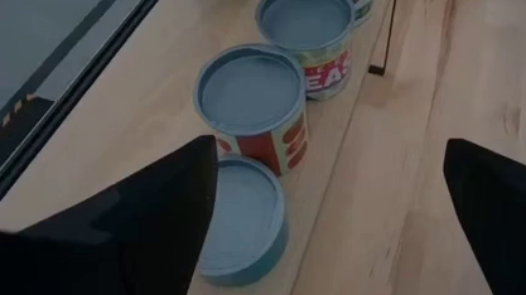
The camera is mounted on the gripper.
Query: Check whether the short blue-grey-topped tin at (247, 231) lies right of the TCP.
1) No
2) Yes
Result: 1) No
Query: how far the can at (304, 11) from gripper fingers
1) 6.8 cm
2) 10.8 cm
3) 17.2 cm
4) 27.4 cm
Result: 3) 17.2 cm
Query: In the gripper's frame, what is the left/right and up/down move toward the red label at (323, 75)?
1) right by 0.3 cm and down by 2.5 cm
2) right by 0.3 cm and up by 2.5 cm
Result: 1) right by 0.3 cm and down by 2.5 cm
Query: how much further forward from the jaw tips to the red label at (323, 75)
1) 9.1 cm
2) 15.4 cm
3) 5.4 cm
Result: 2) 15.4 cm
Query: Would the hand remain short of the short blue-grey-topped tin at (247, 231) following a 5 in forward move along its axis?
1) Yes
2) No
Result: 2) No
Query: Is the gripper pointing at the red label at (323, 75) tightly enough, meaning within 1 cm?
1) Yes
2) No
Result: 2) No
